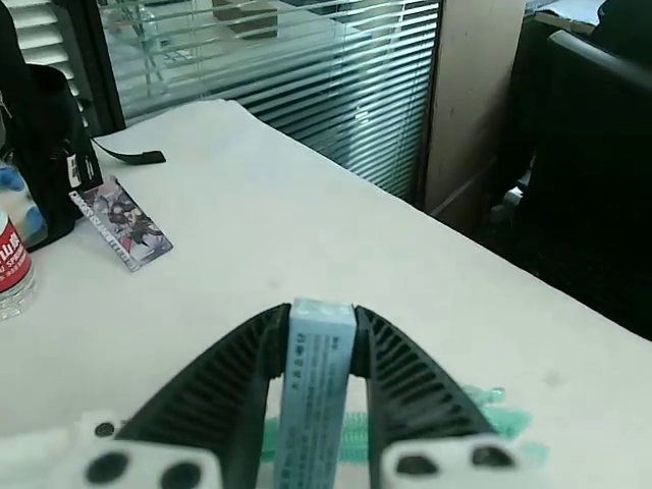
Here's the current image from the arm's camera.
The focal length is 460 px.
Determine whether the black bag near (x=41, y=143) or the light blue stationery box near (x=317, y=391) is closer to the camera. light blue stationery box
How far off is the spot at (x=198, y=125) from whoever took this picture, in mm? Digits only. 623
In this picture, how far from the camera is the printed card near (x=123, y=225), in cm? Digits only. 44.2
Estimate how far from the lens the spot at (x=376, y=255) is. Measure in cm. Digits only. 47.8
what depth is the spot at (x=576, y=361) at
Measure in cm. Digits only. 40.5
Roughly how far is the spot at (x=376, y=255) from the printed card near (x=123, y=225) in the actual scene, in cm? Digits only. 25.0
